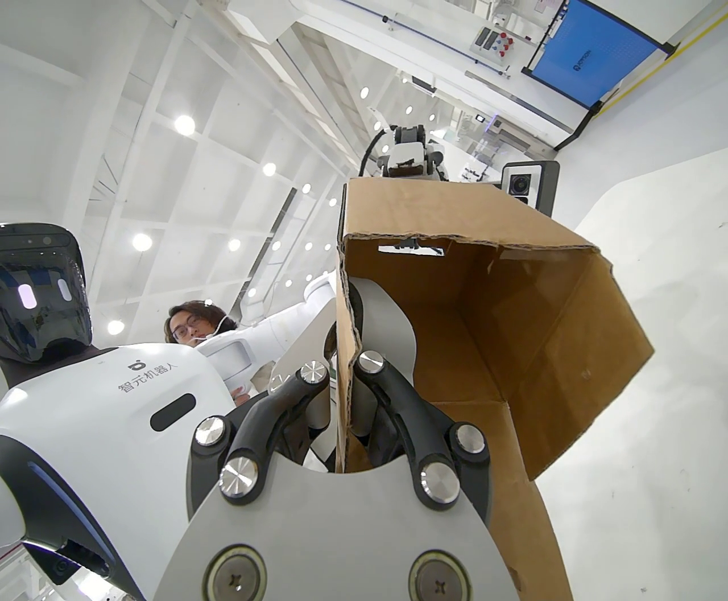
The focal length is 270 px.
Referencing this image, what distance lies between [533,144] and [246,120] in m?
3.878

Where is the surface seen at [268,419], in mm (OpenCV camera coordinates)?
(-22, 35, 74)

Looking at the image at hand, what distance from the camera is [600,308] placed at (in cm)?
10.4

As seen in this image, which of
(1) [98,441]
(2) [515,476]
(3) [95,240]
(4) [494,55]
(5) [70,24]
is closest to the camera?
(2) [515,476]

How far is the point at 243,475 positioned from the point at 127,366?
391 mm

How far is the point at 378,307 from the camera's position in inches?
4.74

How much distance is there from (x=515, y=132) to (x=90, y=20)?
15.325 feet

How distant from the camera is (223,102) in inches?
117.83

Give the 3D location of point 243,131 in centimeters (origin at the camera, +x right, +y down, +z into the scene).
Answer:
(-131.7, -201.6, 338.2)

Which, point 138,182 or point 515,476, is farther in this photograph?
point 138,182

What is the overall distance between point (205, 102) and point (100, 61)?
1.025 metres

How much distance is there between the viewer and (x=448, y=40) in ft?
9.953

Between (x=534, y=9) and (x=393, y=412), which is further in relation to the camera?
(x=534, y=9)

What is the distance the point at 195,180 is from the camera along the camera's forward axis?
10.637ft

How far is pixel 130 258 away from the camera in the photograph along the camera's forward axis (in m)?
3.089

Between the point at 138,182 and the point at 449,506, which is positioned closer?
the point at 449,506

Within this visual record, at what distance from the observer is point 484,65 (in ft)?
10.143

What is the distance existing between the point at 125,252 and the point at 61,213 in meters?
0.818

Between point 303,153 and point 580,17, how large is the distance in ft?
12.254

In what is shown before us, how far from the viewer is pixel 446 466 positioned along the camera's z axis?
0.197 ft

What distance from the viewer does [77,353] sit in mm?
403

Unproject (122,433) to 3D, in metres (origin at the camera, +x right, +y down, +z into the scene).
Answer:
(-0.251, 0.157, 0.297)

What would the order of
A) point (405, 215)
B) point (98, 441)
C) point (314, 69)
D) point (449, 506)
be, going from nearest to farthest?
point (449, 506) → point (405, 215) → point (98, 441) → point (314, 69)
